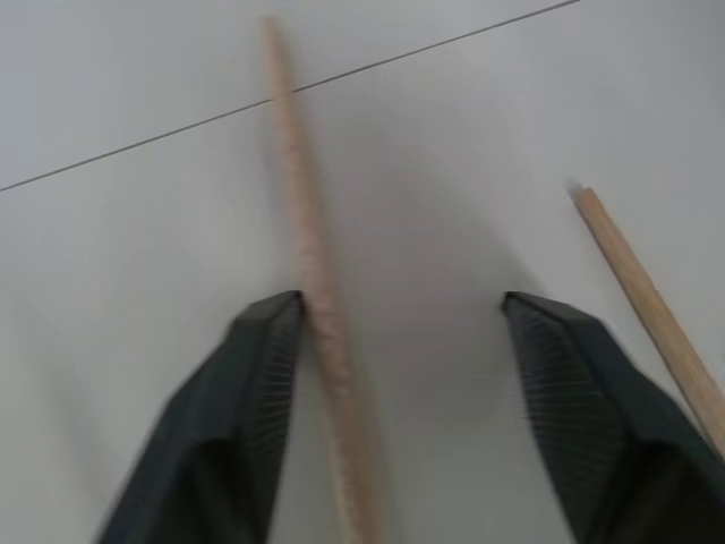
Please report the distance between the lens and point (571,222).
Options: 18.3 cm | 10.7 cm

10.7 cm

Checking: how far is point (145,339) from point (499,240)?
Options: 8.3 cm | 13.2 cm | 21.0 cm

8.3 cm

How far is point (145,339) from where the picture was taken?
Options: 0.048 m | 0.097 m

0.097 m

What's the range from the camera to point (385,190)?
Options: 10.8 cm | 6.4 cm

10.8 cm

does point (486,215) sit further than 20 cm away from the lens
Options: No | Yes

No

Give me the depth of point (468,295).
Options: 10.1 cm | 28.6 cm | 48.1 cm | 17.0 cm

10.1 cm

